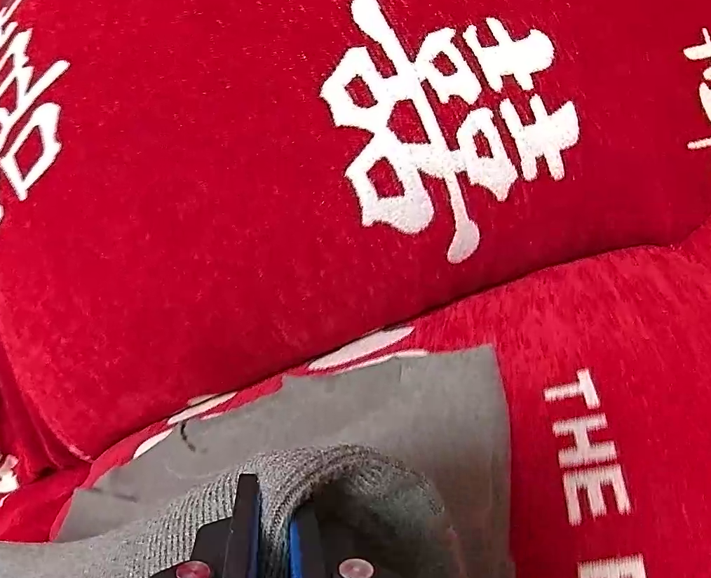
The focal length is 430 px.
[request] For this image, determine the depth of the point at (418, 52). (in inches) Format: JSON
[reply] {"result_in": 10.7}
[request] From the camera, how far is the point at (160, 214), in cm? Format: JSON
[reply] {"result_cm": 31.8}
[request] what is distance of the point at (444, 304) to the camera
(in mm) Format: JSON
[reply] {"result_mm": 368}
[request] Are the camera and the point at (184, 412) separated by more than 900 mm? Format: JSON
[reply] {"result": false}
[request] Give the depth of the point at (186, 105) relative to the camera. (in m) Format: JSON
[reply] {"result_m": 0.292}
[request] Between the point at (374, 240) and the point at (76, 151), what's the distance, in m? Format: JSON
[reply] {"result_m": 0.265}
